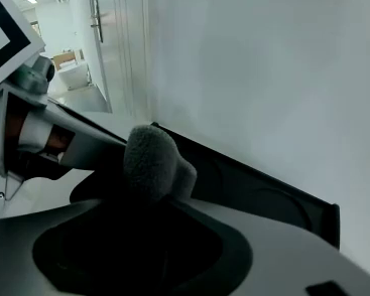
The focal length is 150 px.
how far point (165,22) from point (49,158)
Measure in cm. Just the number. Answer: 40.5
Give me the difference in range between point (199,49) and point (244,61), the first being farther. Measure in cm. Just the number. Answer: 5.1
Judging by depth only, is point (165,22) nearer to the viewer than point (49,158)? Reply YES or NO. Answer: NO
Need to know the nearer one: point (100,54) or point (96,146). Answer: point (96,146)
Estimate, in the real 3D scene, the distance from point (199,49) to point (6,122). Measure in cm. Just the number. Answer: 33.4
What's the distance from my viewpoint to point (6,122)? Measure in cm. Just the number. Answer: 5.3
